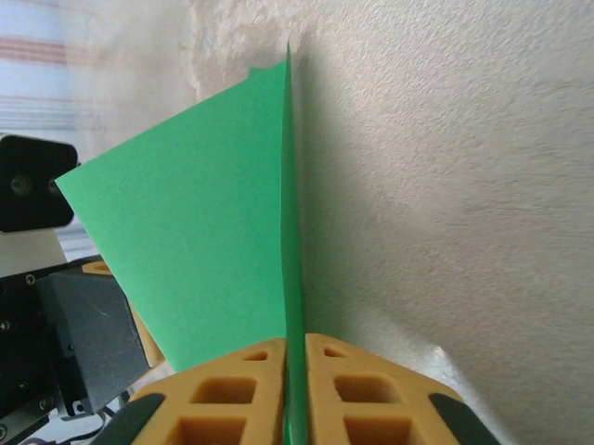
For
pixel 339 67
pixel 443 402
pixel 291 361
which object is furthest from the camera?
pixel 339 67

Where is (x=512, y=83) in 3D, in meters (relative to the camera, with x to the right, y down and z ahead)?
(0.042, -0.026, 0.070)

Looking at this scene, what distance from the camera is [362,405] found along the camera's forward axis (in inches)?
2.38

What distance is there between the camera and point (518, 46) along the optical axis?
0.07m

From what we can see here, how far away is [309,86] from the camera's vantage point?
4.59 inches

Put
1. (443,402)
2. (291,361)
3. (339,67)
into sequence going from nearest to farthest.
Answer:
(443,402) < (291,361) < (339,67)

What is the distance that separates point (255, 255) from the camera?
0.11 m

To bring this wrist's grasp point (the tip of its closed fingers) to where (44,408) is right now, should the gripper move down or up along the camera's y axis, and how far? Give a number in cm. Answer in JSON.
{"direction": "down", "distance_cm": 4.4}

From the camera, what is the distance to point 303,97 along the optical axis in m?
0.12

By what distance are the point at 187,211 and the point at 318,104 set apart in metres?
0.05

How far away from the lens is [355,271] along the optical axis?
11.1 cm

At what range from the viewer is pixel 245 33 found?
0.467 feet

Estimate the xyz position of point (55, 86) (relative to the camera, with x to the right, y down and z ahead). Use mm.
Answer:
(-380, -212, 575)

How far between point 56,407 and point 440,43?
0.634ft

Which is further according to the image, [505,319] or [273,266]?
[273,266]

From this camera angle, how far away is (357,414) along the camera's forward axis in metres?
0.06

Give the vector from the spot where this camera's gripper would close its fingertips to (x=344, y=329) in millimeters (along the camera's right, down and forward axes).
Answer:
(16, 2, 25)

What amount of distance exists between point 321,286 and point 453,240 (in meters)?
0.05

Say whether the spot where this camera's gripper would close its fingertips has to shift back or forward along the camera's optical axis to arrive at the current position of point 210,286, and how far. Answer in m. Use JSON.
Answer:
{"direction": "forward", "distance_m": 0.018}

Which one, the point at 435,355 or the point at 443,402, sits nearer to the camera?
the point at 443,402

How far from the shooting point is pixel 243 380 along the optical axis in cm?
7.1

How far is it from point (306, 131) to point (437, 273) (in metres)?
0.06

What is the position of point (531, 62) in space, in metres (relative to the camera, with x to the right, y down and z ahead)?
(0.044, -0.029, 0.067)

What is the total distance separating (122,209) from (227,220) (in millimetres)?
33

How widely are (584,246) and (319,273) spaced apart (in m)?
0.08

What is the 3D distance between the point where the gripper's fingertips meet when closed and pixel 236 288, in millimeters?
28
